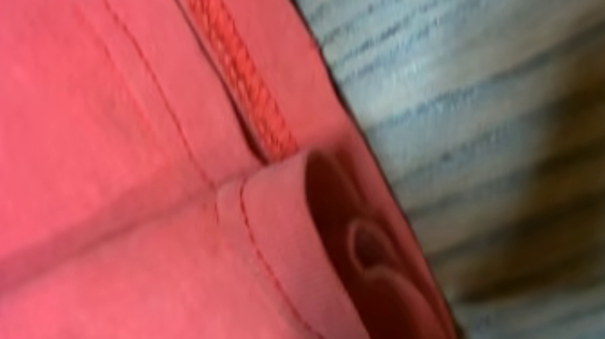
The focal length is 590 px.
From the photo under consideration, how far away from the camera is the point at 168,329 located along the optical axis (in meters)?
0.128

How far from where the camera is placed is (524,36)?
0.095 m

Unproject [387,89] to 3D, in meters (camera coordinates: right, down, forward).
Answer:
(0.016, -0.014, 0.105)

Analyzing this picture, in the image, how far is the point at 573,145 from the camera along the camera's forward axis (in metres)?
0.096

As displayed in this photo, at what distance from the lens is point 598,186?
0.096 m

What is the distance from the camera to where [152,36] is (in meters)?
0.118

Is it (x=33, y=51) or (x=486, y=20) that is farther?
(x=33, y=51)

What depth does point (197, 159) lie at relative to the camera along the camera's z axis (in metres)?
0.119

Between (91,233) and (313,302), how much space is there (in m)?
0.057

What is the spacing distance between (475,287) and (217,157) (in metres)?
0.056

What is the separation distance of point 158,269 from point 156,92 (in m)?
0.036

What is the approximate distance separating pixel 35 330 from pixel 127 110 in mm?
58

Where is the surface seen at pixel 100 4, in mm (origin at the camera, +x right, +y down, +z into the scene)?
(-38, -32, 120)

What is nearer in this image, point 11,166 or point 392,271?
point 392,271

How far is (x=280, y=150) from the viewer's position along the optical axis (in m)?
0.114

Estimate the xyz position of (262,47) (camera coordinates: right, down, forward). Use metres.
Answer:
(-0.007, -0.023, 0.111)

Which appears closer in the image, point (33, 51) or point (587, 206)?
point (587, 206)

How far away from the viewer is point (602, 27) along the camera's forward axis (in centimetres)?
9.0

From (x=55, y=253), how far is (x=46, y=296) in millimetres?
10

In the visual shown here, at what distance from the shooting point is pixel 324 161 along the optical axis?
0.106 meters

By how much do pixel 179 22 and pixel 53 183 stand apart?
4.6 cm
